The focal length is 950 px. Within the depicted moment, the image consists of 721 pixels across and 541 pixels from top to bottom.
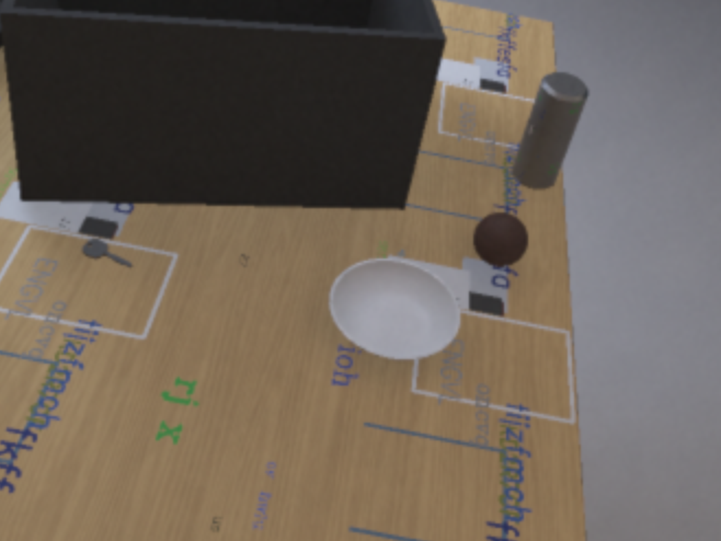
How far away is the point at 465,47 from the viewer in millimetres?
1289

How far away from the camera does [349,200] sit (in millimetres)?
1013

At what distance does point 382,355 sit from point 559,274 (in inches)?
9.87

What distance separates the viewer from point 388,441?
82.4 cm

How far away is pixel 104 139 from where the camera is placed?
0.911 metres

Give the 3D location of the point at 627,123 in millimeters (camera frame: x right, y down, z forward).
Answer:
(715, -392, 2500)

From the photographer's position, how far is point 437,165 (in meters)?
1.097

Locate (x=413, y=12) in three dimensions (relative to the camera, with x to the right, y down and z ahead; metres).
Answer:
(0.055, -0.268, 0.963)

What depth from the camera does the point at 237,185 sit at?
0.977 m

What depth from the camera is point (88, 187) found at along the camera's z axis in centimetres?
95.3

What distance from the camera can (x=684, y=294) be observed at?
207.1 centimetres

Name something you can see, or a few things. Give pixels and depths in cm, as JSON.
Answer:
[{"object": "can", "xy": [548, 130], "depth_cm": 102.8}, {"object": "bowl", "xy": [395, 309], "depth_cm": 92.4}]
